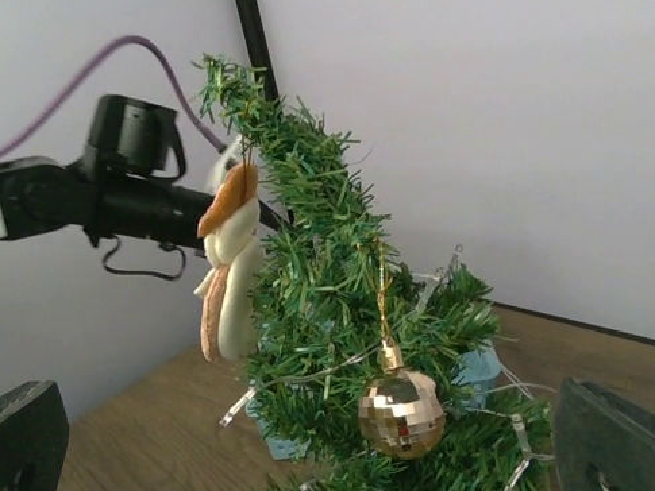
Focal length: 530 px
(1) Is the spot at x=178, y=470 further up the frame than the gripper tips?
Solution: Nope
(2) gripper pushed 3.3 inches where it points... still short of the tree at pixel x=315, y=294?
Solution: Yep
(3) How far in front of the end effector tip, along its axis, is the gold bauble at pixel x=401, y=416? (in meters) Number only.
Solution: 0.087
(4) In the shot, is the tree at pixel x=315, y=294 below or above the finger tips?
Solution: Above
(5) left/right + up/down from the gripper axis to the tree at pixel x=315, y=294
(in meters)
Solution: 0.005 to the right, 0.072 down
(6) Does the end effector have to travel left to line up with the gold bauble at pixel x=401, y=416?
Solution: Nope
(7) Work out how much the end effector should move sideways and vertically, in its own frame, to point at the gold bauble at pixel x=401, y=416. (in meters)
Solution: 0.039 to the right, 0.088 down
